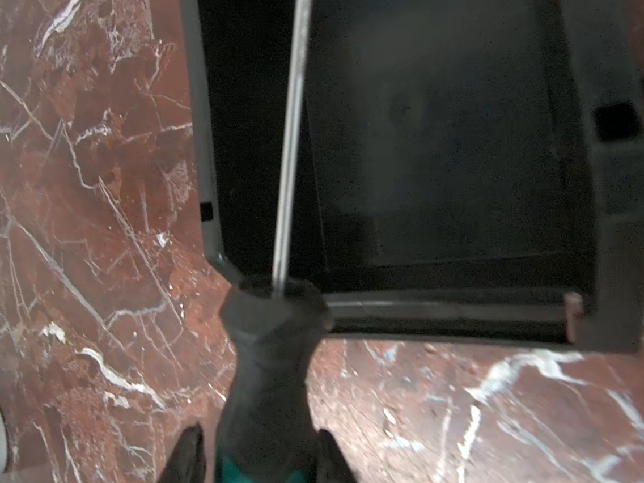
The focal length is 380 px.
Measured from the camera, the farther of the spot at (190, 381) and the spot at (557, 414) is the spot at (190, 381).
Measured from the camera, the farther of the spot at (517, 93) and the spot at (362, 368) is the spot at (362, 368).
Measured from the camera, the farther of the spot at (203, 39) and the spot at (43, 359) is the spot at (43, 359).
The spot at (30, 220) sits 351mm from the camera.
